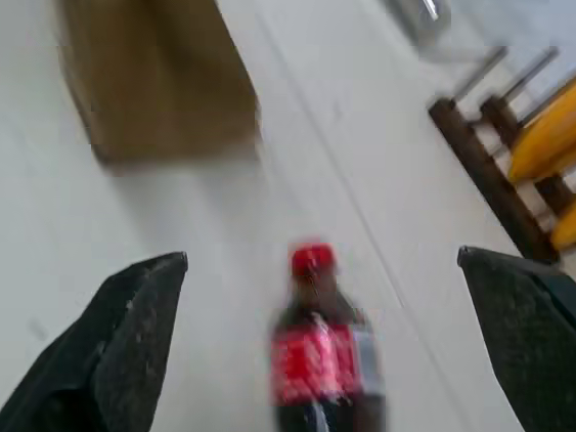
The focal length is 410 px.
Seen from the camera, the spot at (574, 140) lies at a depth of 34.0 cm.
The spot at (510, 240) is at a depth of 43.3 cm.
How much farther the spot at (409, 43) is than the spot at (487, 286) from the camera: 44.4 cm.
